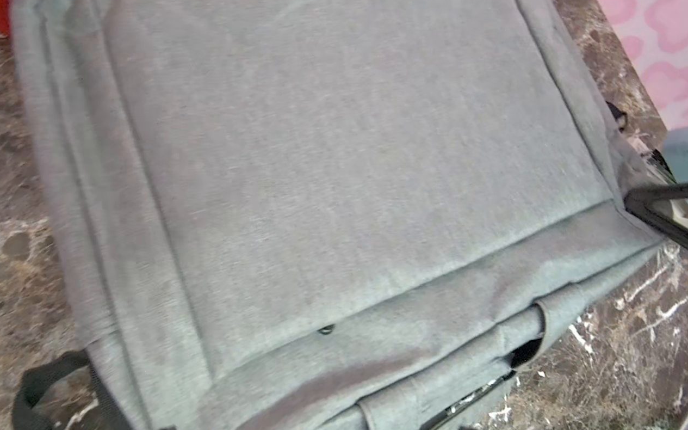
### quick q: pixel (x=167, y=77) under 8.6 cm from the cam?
No.

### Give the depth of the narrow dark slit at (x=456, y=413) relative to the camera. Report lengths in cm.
I'd estimate 25 cm.

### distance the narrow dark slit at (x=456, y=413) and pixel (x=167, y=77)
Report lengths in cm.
approx 27 cm

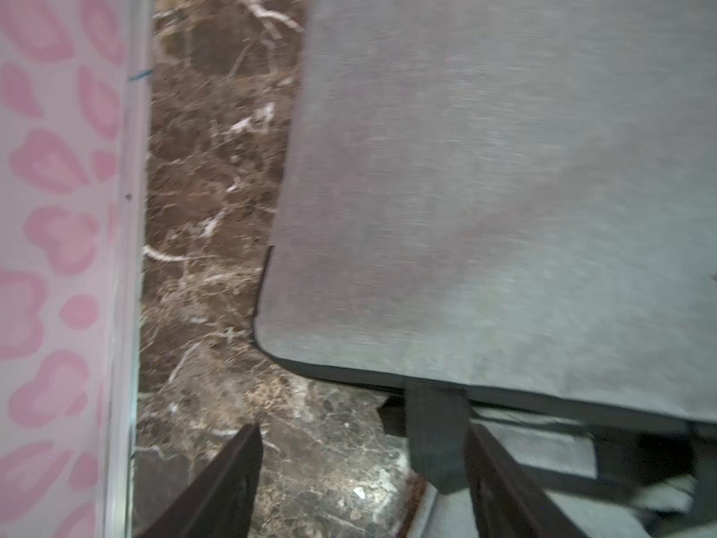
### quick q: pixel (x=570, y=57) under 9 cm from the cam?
No.

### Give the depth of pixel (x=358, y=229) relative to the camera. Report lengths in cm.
I'd estimate 19 cm.

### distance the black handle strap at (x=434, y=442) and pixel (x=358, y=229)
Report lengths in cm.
approx 12 cm

